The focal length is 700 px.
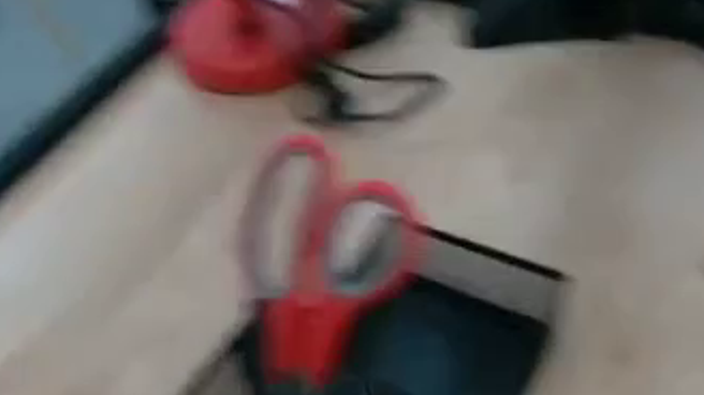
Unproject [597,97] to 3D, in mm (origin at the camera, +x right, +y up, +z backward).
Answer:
(178, 71, -537)

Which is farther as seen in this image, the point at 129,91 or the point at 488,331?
the point at 129,91

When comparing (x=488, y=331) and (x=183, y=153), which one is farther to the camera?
(x=183, y=153)

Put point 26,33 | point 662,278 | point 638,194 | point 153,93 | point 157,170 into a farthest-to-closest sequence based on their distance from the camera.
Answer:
point 26,33, point 153,93, point 157,170, point 638,194, point 662,278

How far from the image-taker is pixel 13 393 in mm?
385

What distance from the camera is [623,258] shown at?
0.425m

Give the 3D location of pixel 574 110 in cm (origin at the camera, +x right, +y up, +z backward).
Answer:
(15.9, 6.1, -52.9)

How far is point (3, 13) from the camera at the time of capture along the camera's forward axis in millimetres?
2591

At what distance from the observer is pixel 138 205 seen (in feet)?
1.621

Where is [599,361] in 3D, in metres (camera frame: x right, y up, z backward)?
(0.132, -0.088, -0.374)

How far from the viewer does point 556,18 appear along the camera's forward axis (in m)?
0.316

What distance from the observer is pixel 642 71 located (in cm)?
55.3

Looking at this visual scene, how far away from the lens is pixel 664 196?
18.07 inches

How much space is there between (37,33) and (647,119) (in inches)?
95.20

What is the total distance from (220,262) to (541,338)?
0.204 metres

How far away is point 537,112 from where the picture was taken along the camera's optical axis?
530 mm

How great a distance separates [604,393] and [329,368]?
0.541 ft

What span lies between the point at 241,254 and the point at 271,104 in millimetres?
160

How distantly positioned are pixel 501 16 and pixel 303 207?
0.709 feet

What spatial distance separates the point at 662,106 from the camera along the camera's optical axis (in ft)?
1.718

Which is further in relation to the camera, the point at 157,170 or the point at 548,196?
the point at 157,170

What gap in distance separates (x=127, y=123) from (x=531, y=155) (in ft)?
1.038

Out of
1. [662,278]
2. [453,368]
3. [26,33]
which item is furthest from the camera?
[26,33]
